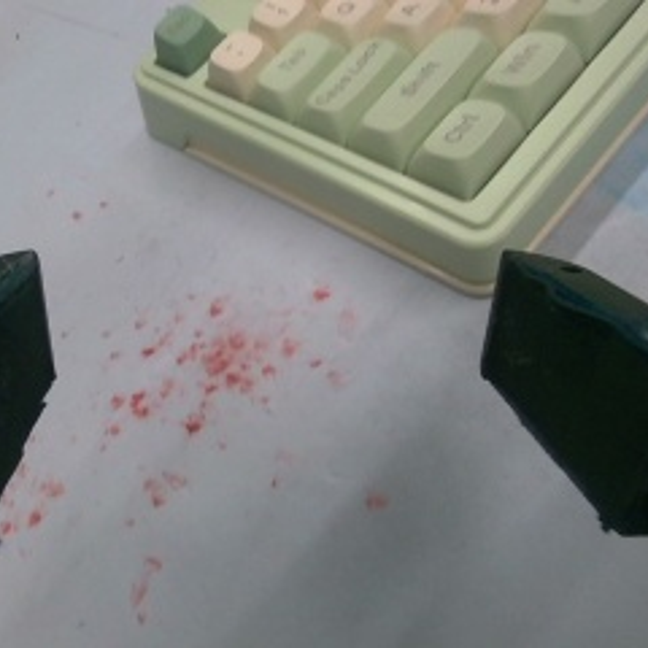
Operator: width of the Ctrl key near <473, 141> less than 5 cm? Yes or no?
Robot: Yes
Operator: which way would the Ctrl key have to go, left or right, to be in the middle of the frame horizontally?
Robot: Left
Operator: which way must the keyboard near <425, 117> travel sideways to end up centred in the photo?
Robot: Left
